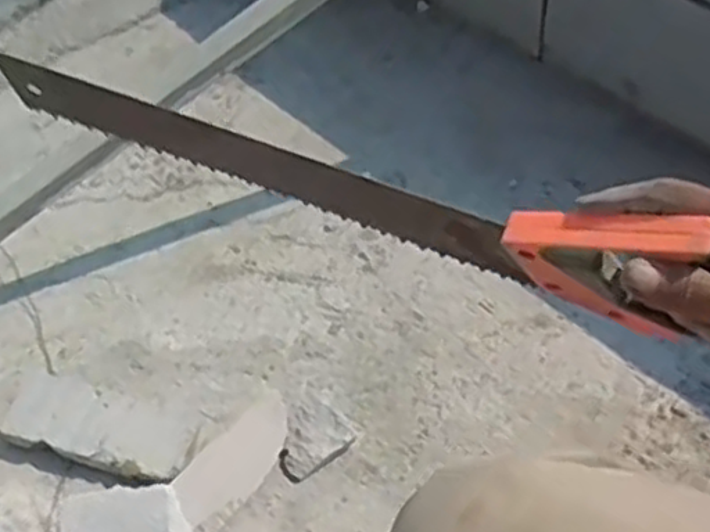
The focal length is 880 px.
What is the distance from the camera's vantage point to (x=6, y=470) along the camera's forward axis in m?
0.900

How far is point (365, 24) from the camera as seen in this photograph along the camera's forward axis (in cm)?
135.0

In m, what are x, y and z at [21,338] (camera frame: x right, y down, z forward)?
(-0.381, 0.083, 1.007)

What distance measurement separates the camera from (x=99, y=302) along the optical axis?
1036 mm

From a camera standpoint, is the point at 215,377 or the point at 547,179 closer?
the point at 215,377

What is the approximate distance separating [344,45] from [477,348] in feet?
1.845

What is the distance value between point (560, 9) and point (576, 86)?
106mm

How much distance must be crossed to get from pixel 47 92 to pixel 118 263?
19.95 inches

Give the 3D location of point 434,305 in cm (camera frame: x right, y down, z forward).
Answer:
(9.3, 4.6, 102.1)

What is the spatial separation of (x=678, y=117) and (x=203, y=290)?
2.060 feet

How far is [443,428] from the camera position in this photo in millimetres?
911

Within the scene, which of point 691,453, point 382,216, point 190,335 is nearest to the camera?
point 382,216

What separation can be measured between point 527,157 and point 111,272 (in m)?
0.553

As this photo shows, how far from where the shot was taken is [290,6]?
0.921 meters

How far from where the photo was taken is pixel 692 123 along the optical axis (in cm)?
108.7

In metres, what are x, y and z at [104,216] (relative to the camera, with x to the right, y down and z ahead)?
(-0.320, -0.063, 1.126)

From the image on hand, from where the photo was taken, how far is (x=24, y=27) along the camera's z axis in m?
1.310

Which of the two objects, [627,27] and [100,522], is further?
[627,27]

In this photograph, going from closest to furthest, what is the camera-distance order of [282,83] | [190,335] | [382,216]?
1. [382,216]
2. [190,335]
3. [282,83]

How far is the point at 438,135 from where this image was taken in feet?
3.871

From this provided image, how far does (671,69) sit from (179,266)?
65.2 cm

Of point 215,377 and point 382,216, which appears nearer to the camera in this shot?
point 382,216

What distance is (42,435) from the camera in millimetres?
890
